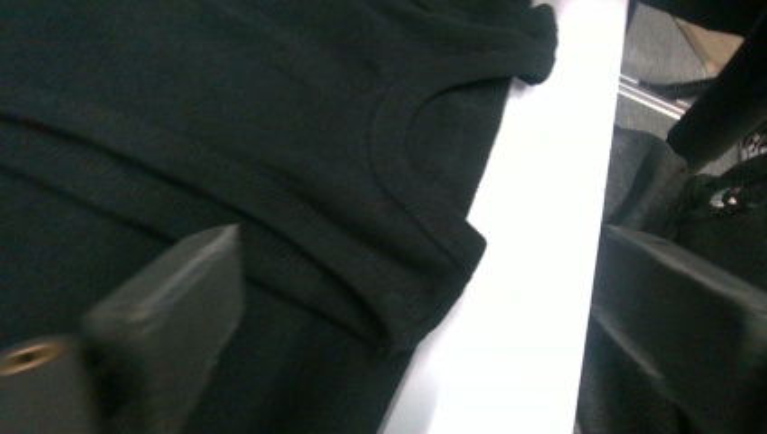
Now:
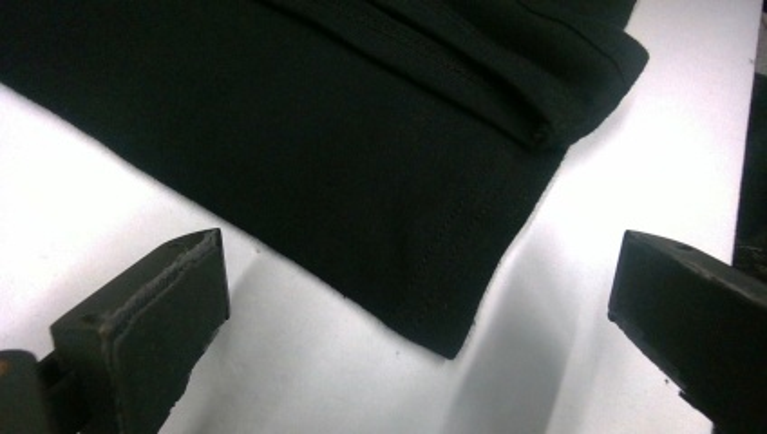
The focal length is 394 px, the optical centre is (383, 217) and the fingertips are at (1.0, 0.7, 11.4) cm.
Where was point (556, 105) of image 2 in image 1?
[395, 310]
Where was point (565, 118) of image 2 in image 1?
[405, 327]
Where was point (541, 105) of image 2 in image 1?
[382, 310]
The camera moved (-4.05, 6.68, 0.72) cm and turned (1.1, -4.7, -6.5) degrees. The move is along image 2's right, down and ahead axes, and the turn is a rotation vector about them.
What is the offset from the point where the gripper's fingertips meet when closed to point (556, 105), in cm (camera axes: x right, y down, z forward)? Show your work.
In image 1: (395, 310)
Lens distortion: small
Without the rotation = (395, 310) rotated by (-1.1, 4.7, 6.5) degrees = (416, 321)
Disparity in y = 321 − 105 = 216 px
Pixels from centre = 321 − 217 = 104 px
Depth = (focal length × move down − pixels from centre × move ahead) ÷ disparity = (394 × 6.68 − 104 × 0.72) ÷ 216 = (2631.92 − 74.88) ÷ 216 = 2557.04 ÷ 216 = 11.8 cm
Right of the camera = (x − centre x) × depth ÷ focal length = (556 − 383) × 11.8 ÷ 394 = 5.2 cm
Down from the camera = (y − centre y) × depth ÷ focal length = (105 − 217) × 11.8 ÷ 394 = -3.4 cm
Offset = (right, down, depth) − fingertips = (5.2, -3.4, 11.8) − (1.0, 0.7, 11.4) = (4.2, -4.1, 0.4) cm
If I closed now, would that point be between the fingertips? no
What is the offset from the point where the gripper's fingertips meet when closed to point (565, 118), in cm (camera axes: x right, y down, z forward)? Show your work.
In image 1: (405, 327)
Lens distortion: small
Without the rotation = (405, 327) rotated by (-1.1, 4.7, 6.5) degrees = (425, 340)
Disparity in y = 340 − 118 = 222 px
Pixels from centre = 340 − 217 = 123 px
Depth = (focal length × move down − pixels from centre × move ahead) ÷ disparity = (394 × 6.68 − 123 × 0.72) ÷ 222 = (2631.92 − 88.56) ÷ 222 = 2543.36 ÷ 222 = 11.5 cm
Right of the camera = (x − centre x) × depth ÷ focal length = (565 − 383) × 11.5 ÷ 394 = 5.3 cm
Down from the camera = (y − centre y) × depth ÷ focal length = (118 − 217) × 11.5 ÷ 394 = -2.9 cm
Offset = (right, down, depth) − fingertips = (5.3, -2.9, 11.5) − (1.0, 0.7, 11.4) = (4.3, -3.6, 0.1) cm
If I closed now, would that point be between the fingertips? no
